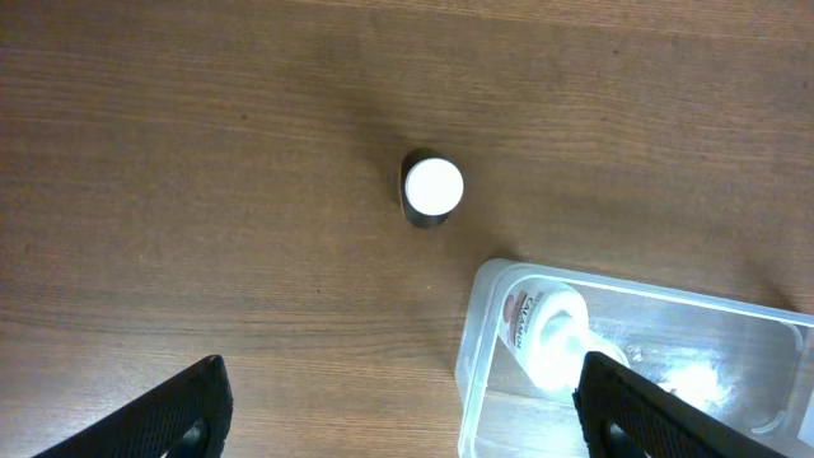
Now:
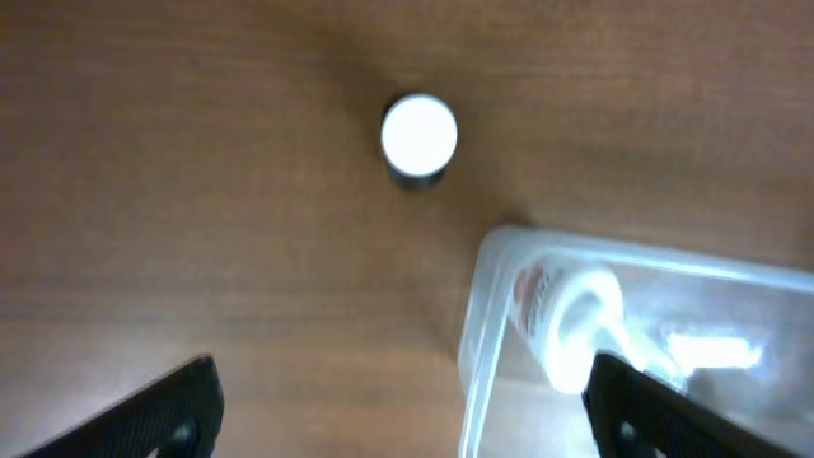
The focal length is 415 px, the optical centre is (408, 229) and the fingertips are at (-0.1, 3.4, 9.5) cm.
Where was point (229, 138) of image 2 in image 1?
[267, 178]
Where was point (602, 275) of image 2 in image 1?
[572, 296]
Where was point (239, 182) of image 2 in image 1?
[273, 215]
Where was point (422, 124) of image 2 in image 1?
[439, 178]
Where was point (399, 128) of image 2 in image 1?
[422, 181]
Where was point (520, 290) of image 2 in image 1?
[509, 311]
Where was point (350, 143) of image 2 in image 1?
[369, 186]
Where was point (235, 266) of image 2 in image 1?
[263, 286]
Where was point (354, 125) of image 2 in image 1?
[373, 171]
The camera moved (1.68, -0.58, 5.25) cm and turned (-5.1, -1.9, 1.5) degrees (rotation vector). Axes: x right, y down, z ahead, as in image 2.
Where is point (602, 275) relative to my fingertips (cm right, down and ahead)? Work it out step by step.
Match in image 1: (572, 296)
Lens distortion: small
With the camera's turn undone = (572, 296) rotated by (5.1, 1.9, -1.5) degrees = (588, 255)
Parallax in y = 255 − 275 = -20 px
Pixels from centre = 255 − 229 = 26 px
Depth = (focal length × move down − pixels from centre × move ahead) / parallax = (415 × (-0.58) − 26 × 5.25) / (-20) = (-240.7 − 136.5) / (-20) = -377.2 / (-20) = 18.9 cm
Right of the camera = (x − centre x) × depth / focal length = (602 − 408) × 18.9 / 415 = 8.8 cm
Down from the camera = (y − centre y) × depth / focal length = (275 − 229) × 18.9 / 415 = 2.1 cm
From the fingertips = (right, down, depth) − fingertips = (8.8, 2.1, 18.9) − (-0.1, 3.4, 9.5) = (8.9, -1.3, 9.4) cm
Would closing now pinch that exact spot? no
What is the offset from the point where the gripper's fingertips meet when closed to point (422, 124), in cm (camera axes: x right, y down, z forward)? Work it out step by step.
Match in image 1: (439, 178)
Lens distortion: small
With the camera's turn undone = (439, 178) rotated by (5.1, 1.9, -1.5) degrees = (452, 139)
Parallax in x = 452 − 422 = 30 px
Pixels from centre = 452 − 408 = 44 px
Depth = (focal length × move right − pixels from centre × move ahead) / parallax = (415 × 1.68 − 44 × 5.25) / 30 = (697.2 − 231) / 30 = 466.2 / 30 = 15.5 cm
Right of the camera = (x − centre x) × depth / focal length = (422 − 408) × 15.5 / 415 = 0.5 cm
Down from the camera = (y − centre y) × depth / focal length = (124 − 229) × 15.5 / 415 = -3.9 cm
From the fingertips = (right, down, depth) − fingertips = (0.5, -3.9, 15.5) − (-0.1, 3.4, 9.5) = (0.6, -7.3, 6.0) cm
Would closing now pinch that exact spot? no
